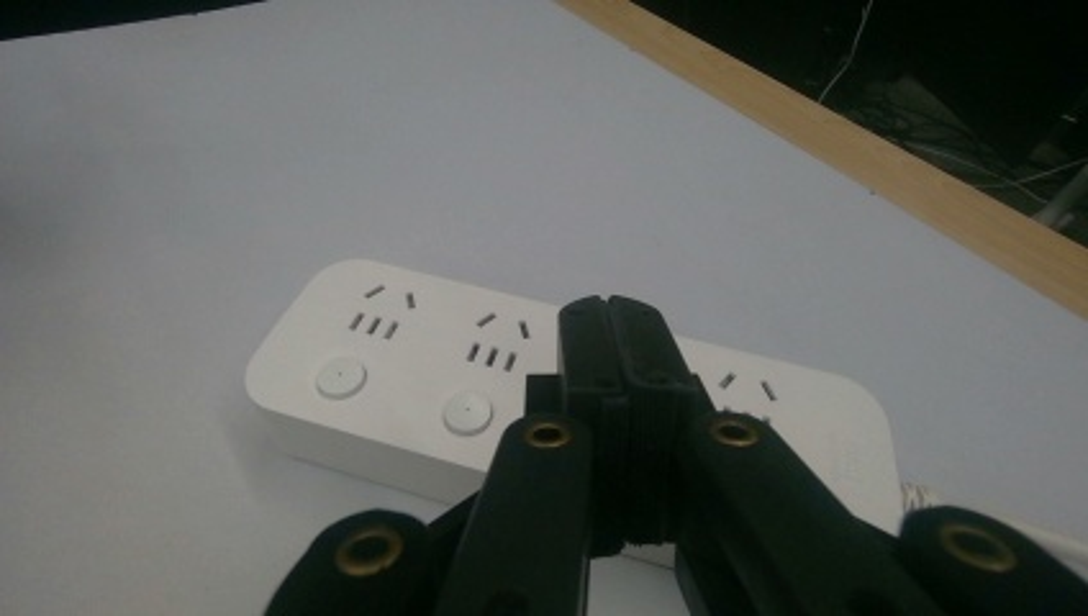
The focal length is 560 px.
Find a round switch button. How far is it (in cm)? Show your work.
Location: (468, 414)
Edge pixels: (442, 413), (491, 413)
Span in pixels = 491 - 442 = 49 px
Physical span: about 1.5 cm
Depth = focal length * physical span / span in pixels = 560 * 1.5 / 49 = 17.1 cm
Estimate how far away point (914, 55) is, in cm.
149.6
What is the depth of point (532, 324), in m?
0.194
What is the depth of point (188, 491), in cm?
18.0
